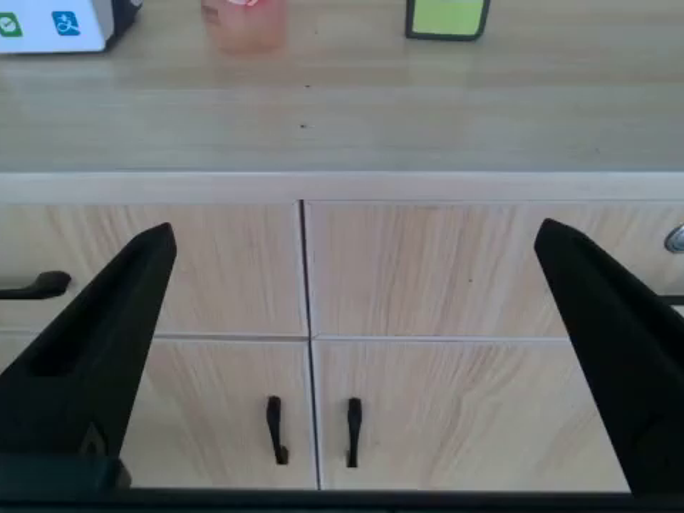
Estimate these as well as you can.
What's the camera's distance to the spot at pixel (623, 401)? 8.8 centimetres.
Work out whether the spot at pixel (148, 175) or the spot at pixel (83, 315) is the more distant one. The spot at pixel (148, 175).
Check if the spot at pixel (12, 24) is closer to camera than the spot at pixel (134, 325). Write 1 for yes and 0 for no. 0
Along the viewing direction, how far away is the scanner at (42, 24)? 34.2 centimetres.
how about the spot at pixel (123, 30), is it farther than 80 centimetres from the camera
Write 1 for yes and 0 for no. 0
